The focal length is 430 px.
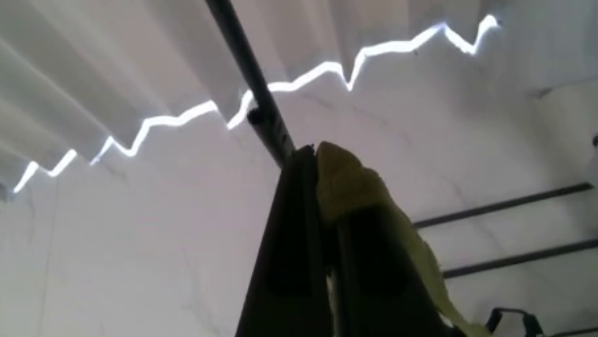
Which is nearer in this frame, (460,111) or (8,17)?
(8,17)

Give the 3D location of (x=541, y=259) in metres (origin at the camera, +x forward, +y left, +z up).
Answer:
(1.050, -0.585, -0.221)

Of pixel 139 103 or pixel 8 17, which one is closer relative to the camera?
pixel 8 17

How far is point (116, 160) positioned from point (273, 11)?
78.8cm

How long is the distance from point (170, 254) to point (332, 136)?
2.026 ft

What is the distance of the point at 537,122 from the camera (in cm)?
121.6

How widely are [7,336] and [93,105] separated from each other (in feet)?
2.604

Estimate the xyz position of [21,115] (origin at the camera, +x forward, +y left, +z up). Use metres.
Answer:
(1.307, 0.882, 0.168)

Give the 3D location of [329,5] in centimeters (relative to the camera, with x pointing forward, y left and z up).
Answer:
(115.4, -7.9, 43.6)

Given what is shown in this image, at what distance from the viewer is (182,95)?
1.450 metres

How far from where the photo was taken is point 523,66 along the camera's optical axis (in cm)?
71.9

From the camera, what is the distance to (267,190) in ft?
4.293

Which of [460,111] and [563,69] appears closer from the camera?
[563,69]

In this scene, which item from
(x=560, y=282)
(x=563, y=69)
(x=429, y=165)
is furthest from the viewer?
(x=429, y=165)

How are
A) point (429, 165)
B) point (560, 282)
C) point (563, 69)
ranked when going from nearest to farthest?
1. point (563, 69)
2. point (560, 282)
3. point (429, 165)

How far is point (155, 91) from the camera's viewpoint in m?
1.409

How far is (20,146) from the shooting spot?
1419mm

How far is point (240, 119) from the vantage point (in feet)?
4.775

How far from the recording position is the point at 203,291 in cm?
122.3

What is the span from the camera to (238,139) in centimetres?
143.2

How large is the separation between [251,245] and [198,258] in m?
0.174

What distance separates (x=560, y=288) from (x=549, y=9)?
2.256 ft

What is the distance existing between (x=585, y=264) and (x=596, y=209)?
0.145 meters
